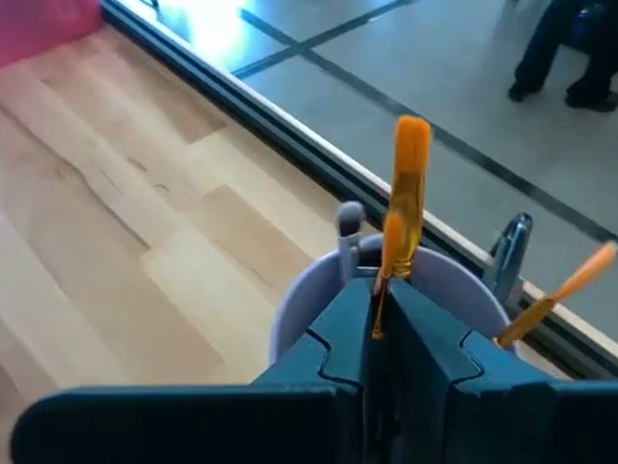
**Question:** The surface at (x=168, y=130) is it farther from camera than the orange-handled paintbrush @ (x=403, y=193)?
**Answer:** Yes.

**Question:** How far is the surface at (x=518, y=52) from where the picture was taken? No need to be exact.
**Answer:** About 2021 mm.

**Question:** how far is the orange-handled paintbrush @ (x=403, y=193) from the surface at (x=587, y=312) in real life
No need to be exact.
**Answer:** About 1358 mm.

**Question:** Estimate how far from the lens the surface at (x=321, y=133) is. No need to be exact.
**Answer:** About 1618 mm.

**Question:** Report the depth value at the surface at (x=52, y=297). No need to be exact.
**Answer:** About 275 mm.

